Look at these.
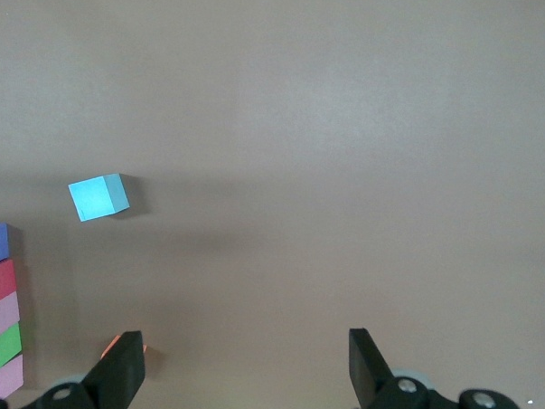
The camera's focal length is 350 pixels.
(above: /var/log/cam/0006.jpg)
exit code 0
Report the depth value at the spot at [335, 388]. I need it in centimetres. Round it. 67 cm
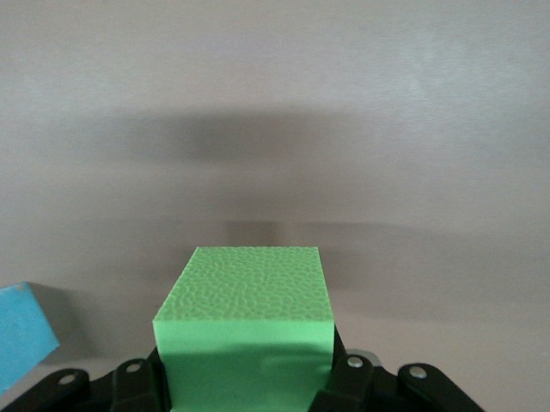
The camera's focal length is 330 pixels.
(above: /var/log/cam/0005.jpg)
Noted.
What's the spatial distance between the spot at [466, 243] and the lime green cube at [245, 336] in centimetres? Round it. 17 cm
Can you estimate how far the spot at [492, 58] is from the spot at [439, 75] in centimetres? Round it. 3 cm
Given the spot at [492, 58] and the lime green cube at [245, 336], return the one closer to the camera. The lime green cube at [245, 336]
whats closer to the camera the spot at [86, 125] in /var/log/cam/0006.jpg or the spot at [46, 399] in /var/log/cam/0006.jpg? The spot at [46, 399] in /var/log/cam/0006.jpg
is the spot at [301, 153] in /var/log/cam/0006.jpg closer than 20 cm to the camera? No
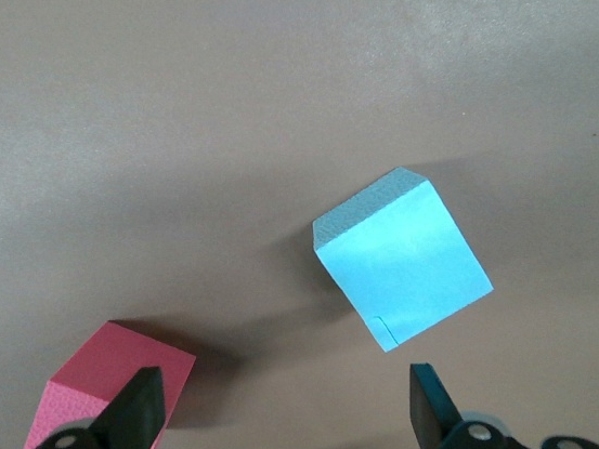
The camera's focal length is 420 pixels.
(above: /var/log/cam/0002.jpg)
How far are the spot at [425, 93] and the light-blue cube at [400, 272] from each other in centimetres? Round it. 10 cm
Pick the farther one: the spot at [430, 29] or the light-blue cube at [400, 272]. The spot at [430, 29]
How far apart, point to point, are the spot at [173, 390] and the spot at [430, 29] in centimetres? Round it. 24 cm
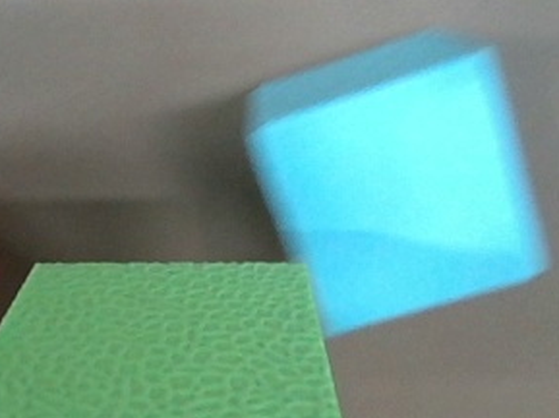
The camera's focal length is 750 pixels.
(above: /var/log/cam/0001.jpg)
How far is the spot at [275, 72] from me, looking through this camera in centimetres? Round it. 24 cm
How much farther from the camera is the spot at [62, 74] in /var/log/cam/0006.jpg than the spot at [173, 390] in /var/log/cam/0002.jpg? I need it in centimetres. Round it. 33 cm
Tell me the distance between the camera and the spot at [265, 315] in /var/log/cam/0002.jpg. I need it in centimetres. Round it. 26 cm
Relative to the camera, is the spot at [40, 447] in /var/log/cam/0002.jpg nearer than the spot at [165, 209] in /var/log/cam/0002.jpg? Yes
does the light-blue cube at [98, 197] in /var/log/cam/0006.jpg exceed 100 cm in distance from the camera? No
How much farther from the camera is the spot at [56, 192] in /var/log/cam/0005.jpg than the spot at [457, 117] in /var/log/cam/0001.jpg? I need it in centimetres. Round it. 6 cm
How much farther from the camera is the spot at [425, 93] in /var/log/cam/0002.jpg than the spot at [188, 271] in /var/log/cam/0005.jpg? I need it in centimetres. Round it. 8 cm
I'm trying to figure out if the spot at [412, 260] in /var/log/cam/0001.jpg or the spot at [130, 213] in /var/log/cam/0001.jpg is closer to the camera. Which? The spot at [412, 260] in /var/log/cam/0001.jpg
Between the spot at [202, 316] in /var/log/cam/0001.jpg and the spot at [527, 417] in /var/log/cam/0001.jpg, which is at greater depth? The spot at [527, 417] in /var/log/cam/0001.jpg
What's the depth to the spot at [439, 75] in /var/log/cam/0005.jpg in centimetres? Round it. 19 cm
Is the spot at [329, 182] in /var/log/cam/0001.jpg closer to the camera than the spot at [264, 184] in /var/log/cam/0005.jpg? Yes
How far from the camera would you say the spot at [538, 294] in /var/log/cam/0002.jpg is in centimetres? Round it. 25 cm
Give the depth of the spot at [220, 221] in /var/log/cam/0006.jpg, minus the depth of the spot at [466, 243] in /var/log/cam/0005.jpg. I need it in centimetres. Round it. 40 cm
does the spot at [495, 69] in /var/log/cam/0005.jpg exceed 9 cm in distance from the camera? Yes
